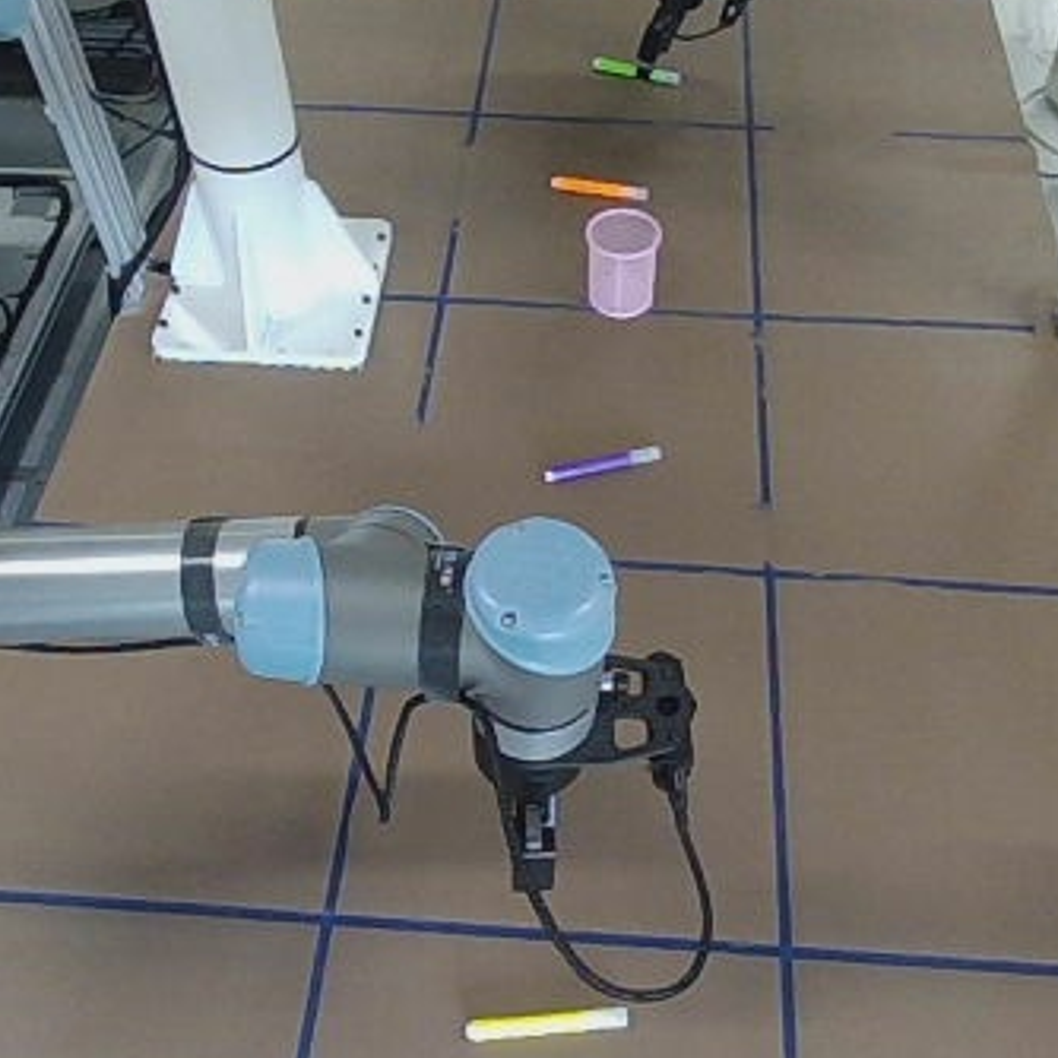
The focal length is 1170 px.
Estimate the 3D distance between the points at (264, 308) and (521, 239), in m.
0.367
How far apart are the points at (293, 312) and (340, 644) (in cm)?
95.3
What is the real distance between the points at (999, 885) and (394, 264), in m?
1.031
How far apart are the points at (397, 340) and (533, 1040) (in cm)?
85.1
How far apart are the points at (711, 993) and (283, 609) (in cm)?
57.8
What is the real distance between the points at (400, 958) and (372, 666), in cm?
49.3
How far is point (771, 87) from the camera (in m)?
1.771
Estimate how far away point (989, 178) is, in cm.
163.2
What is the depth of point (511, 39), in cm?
184.3
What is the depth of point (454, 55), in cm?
180.8
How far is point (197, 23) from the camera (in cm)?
113.8
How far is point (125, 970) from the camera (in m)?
1.000
